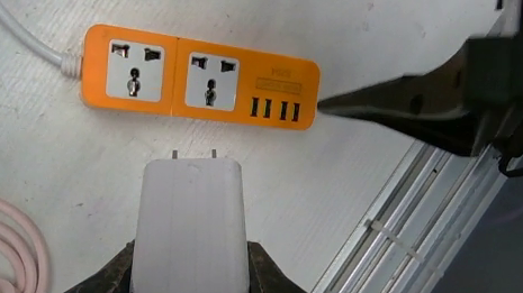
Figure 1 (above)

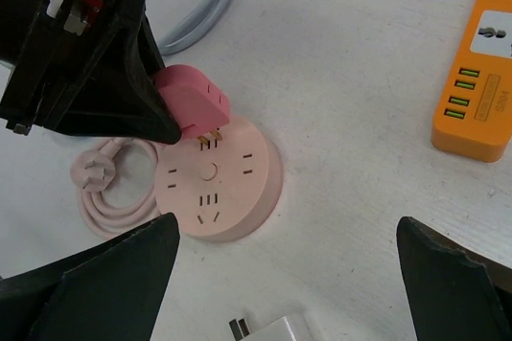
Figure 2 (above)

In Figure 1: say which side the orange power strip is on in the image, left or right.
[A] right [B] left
[B] left
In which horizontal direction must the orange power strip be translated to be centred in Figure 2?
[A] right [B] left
[B] left
